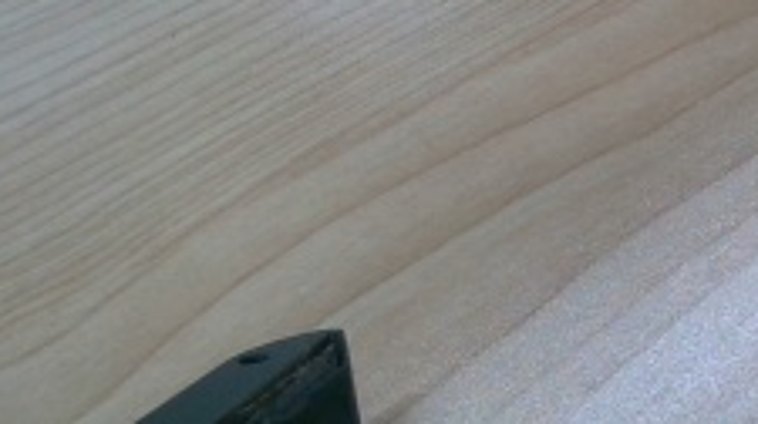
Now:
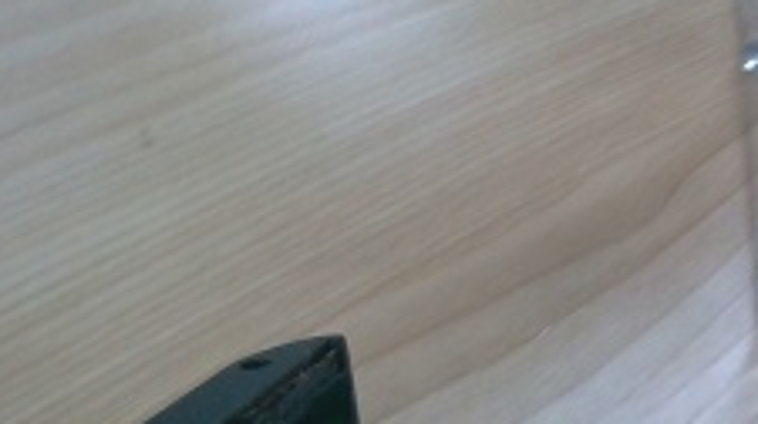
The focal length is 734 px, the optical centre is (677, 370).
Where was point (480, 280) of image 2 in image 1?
[618, 48]
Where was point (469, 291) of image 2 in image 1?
[607, 59]
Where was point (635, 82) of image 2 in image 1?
out of view
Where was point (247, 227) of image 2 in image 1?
out of view
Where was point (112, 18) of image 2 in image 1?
out of view
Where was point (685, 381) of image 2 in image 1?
out of view
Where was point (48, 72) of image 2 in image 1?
out of view
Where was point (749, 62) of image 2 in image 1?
out of view
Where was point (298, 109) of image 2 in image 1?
out of view
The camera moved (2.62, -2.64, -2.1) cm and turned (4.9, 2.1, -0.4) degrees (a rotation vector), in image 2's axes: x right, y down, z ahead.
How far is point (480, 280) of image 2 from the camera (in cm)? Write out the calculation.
Match in image 1: (618, 48)
Lens distortion: small
With the camera's turn undone = (618, 48) rotated by (-4.9, -2.1, 0.4) degrees = (595, 119)
Disparity in y = 119 - 280 = -161 px
Pixels from centre = 119 - 370 = -251 px
Depth = (focal length * move down - pixels from centre * move ahead) / disparity = (734 * (-2.64) - (-251) * (-2.1)) / (-161) = (-1937.76 - 527.1) / (-161) = -2464.86 / (-161) = 15.3 cm
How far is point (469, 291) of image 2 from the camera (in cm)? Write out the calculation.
Match in image 1: (607, 59)
Lens distortion: small
With the camera's turn undone = (607, 59) rotated by (-4.9, -2.1, 0.4) degrees = (584, 129)
Disparity in y = 129 - 291 = -162 px
Pixels from centre = 129 - 370 = -241 px
Depth = (focal length * move down - pixels from centre * move ahead) / disparity = (734 * (-2.64) - (-241) * (-2.1)) / (-162) = (-1937.76 - 506.1) / (-162) = -2443.86 / (-162) = 15.1 cm
